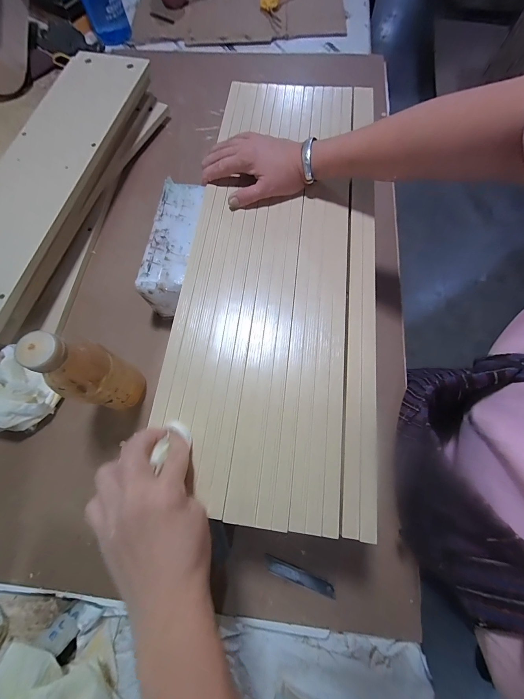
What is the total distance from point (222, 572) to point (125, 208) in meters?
0.711

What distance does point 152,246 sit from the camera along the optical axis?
442 millimetres

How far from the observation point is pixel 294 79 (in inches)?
32.12

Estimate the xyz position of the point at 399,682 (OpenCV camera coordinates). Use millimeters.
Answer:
(175, 422, 351)

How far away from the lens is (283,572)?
37.9 centimetres

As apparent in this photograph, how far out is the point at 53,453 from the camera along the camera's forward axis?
17.42 inches

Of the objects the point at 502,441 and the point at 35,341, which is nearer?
the point at 502,441

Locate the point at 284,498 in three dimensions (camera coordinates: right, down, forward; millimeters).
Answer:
(22, 149, 275)

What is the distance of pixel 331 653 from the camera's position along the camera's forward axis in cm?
36.8

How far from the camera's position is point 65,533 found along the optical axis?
1.338 feet

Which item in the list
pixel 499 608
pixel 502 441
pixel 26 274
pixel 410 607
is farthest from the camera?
pixel 26 274

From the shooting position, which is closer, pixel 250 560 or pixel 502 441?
pixel 502 441

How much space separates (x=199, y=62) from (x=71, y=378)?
37.26 inches

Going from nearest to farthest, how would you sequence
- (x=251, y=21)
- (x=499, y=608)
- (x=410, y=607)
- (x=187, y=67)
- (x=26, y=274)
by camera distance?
(x=499, y=608) < (x=410, y=607) < (x=26, y=274) < (x=187, y=67) < (x=251, y=21)

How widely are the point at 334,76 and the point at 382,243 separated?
64.0 centimetres

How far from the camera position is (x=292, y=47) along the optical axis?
80.1 cm

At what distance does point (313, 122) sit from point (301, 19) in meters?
0.721

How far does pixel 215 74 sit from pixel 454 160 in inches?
31.74

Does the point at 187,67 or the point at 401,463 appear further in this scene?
the point at 187,67

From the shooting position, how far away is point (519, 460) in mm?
191

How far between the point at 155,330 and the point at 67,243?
243 millimetres

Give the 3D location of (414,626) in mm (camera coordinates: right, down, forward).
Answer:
(199, 361, 360)

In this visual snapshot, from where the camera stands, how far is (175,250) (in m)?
0.433
